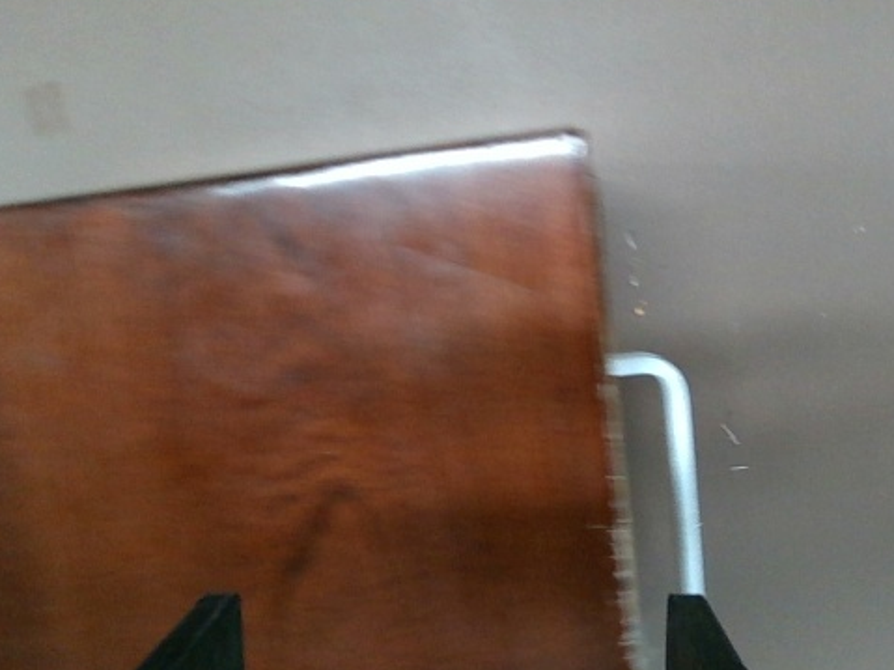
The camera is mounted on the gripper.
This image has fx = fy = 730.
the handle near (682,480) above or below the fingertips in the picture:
Above
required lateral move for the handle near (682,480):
Right
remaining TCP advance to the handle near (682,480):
30.6 cm
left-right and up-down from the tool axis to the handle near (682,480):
12.9 cm right, 5.8 cm down
